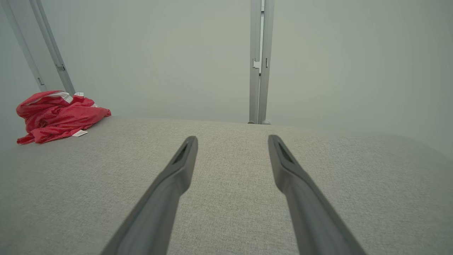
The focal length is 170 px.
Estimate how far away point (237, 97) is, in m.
0.756
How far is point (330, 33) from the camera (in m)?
0.582
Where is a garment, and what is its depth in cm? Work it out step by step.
Position in the image: (57, 113)
Edge pixels: (54, 90), (66, 136)
Apparent size = sqrt((66 - 54)^2 + (136 - 90)^2) = 48 px
True size: about 12.4 cm
Depth = focal length * true size / apparent size = 170 * 12.4 / 48 = 43.9 cm
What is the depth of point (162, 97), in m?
0.839
